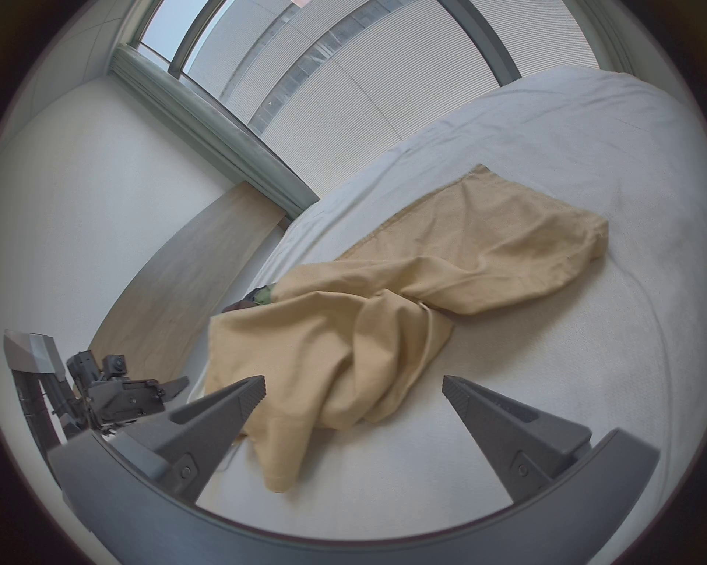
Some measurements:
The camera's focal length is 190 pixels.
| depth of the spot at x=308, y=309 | 16.6 centimeters |
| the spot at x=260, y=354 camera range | 15.1 centimeters |
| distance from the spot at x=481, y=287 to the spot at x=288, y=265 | 57.0 centimeters |
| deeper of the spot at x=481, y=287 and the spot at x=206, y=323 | the spot at x=206, y=323 |
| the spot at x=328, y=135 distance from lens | 96.8 centimeters |
